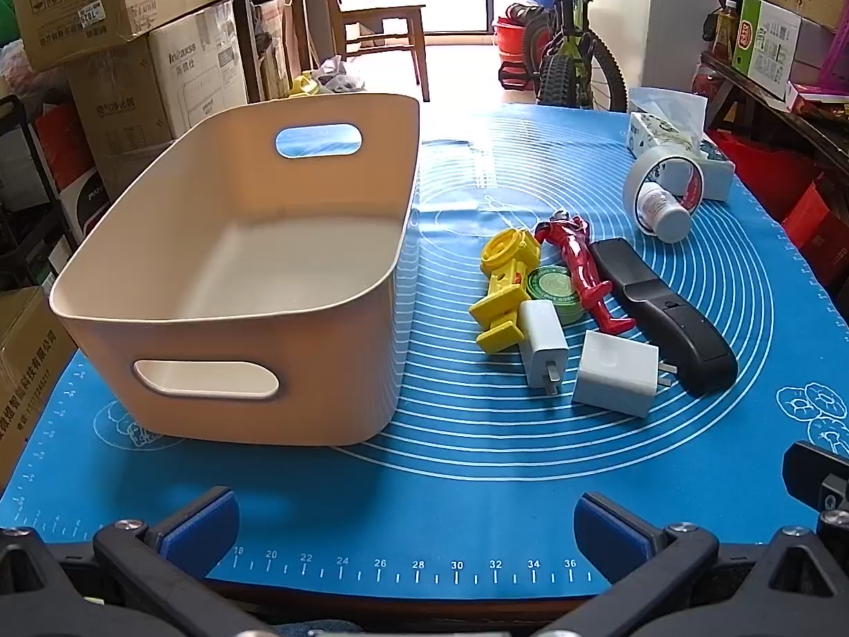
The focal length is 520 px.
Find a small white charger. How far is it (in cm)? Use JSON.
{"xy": [543, 346], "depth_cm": 30.2}
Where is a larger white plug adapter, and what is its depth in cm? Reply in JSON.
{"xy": [616, 373], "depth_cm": 29.3}
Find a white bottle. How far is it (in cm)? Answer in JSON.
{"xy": [665, 211], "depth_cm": 39.9}
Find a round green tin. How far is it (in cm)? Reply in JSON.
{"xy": [555, 286], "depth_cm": 36.4}
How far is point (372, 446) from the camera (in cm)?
30.3
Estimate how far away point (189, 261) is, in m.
0.398
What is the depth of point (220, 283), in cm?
41.4
